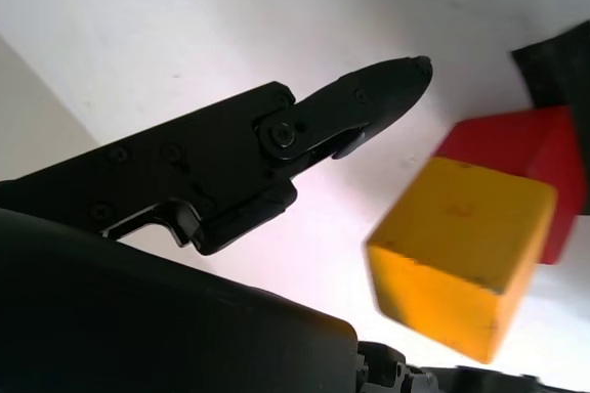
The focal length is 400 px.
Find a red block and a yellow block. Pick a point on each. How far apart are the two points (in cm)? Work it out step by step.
Red block: pixel (525, 143), depth ≈ 15.0 cm
Yellow block: pixel (455, 250), depth ≈ 12.7 cm
Gap across the image ≈ 5.2 cm
Depth gap = 15.0 − 12.7 = 2.3 cm
Straight-line distance = √(gap across the image² + depth gap²) = √(5.2² + 2.3²) = 5.7 cm
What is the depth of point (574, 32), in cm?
13.5
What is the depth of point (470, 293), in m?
0.120
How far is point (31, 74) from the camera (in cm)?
54.5
